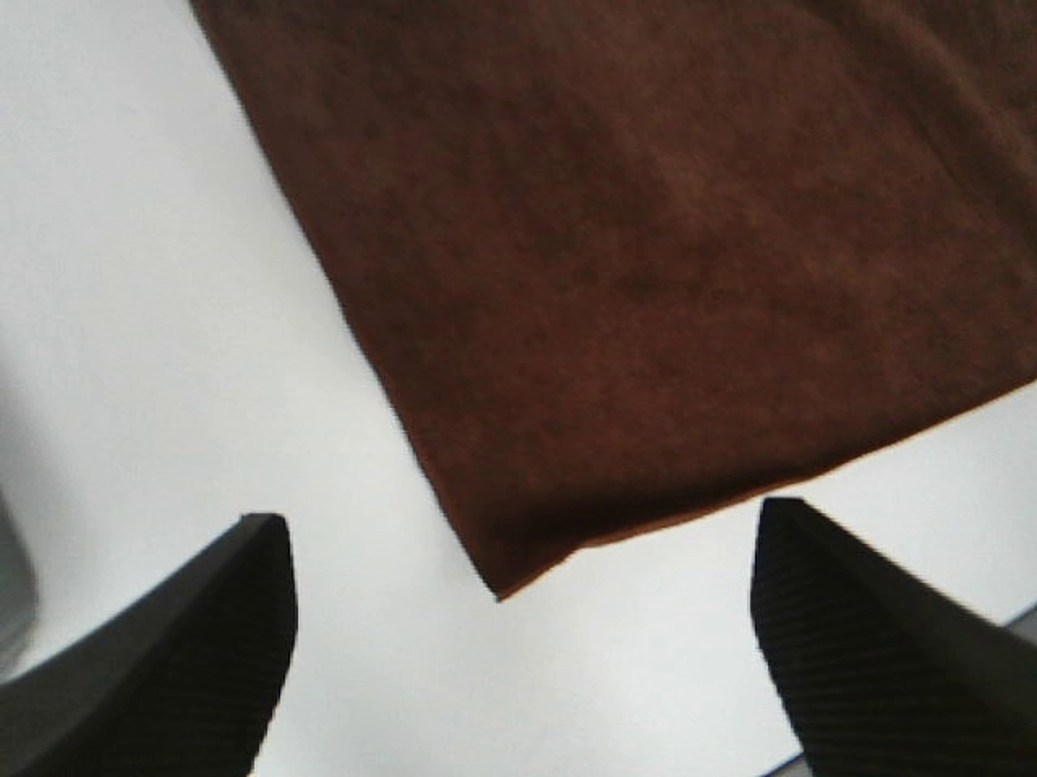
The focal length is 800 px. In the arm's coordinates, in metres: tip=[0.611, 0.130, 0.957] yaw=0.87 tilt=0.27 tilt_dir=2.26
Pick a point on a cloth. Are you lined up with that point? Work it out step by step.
Cloth: pixel (665, 258)
Spot straight below the gripper: (478, 375)
Gap right in the picture ≈ 0.080 m
Gap up in the picture ≈ 0.053 m
Picture right, in the arm's axes = (cos(yaw), sin(yaw)) = (cos(0.87), sin(0.87)) = (0.645, 0.764)
Picture up, in the arm's axes = (-sin(yaw), cos(yaw)) = (-0.764, 0.645)
Move = gap right × picture right + gap up × picture up = 0.080 × (0.645, 0.764) + 0.053 × (-0.764, 0.645) = (0.011, 0.095) m
Goal = tip + move = (0.611, 0.130) + (0.011, 0.095) = (0.622, 0.225) m
Length of the move = √(0.011² + 0.095²) = 0.096 m
Lined up (within 0.02 m)? 0.096 ≥ 0.02, so no
